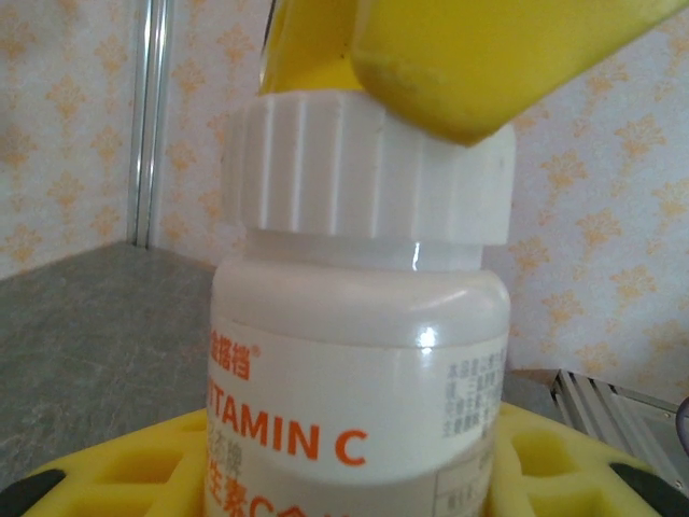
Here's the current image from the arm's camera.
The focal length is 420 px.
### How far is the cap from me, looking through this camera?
~51 millimetres.

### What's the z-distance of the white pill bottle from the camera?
~50 millimetres.

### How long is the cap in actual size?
~42 millimetres.

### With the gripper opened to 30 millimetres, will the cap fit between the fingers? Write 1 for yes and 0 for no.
1

